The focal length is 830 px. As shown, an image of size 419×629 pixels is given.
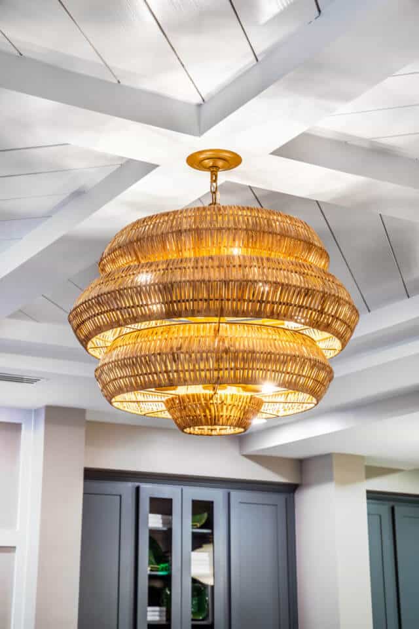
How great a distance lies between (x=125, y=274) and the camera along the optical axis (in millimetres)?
1729

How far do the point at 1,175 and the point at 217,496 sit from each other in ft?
11.4

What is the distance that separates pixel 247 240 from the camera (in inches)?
68.9

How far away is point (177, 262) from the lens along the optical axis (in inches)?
66.4

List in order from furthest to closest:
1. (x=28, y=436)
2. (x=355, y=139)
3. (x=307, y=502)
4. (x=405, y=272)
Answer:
1. (x=307, y=502)
2. (x=28, y=436)
3. (x=405, y=272)
4. (x=355, y=139)

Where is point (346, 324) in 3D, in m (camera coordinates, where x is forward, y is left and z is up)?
(1.81, -0.30, -0.02)

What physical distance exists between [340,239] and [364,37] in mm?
1389

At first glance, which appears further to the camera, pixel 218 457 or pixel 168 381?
pixel 218 457

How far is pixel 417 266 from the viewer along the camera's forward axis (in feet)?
10.1

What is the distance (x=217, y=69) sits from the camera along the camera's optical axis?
1.80m

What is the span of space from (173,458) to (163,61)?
379 centimetres

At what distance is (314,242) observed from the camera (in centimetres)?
184

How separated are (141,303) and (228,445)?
3931 millimetres

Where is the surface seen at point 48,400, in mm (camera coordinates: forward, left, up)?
(4520, 875, -469)

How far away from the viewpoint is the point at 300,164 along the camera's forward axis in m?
2.09

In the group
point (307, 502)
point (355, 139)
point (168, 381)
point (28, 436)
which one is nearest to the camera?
point (168, 381)

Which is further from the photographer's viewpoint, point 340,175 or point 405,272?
point 405,272

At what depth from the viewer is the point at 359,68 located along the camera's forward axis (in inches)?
62.6

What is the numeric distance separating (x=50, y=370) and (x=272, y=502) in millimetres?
2208

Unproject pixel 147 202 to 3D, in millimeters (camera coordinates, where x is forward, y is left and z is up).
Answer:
(2287, 170, 309)

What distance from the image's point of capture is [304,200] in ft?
8.28

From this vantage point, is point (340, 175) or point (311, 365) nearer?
point (311, 365)

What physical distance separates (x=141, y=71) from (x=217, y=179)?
1.32 feet
